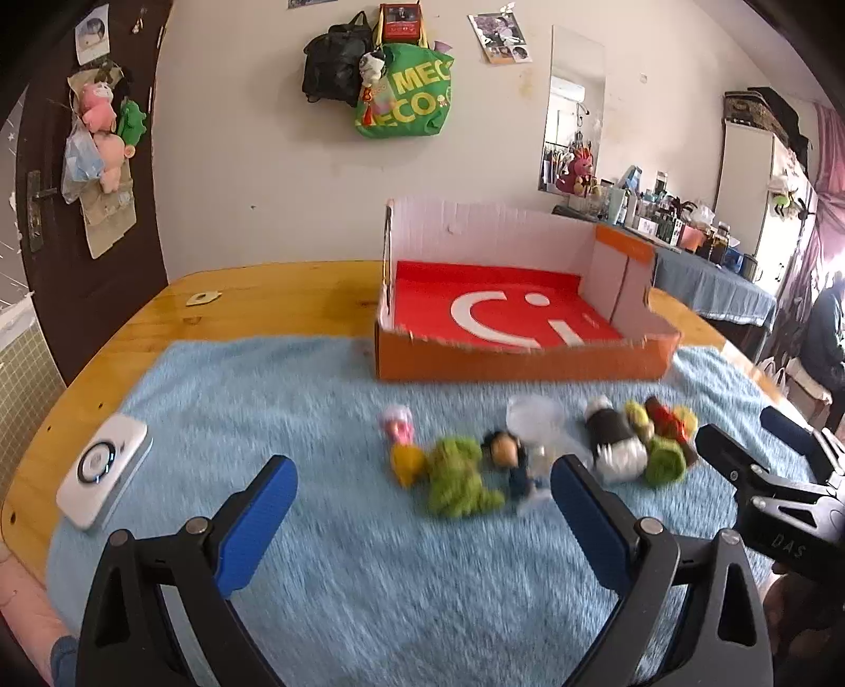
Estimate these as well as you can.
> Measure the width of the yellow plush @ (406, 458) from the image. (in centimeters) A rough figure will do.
About 2 centimeters, judging by the image.
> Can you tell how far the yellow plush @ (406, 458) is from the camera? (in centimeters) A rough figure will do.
Around 17 centimeters.
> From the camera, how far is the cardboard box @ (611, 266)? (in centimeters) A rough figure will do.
I'd estimate 36 centimeters.
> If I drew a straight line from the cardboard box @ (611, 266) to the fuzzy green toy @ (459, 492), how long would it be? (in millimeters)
Close to 364 millimeters.
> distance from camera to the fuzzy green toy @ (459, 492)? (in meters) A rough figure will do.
0.15 meters from the camera.
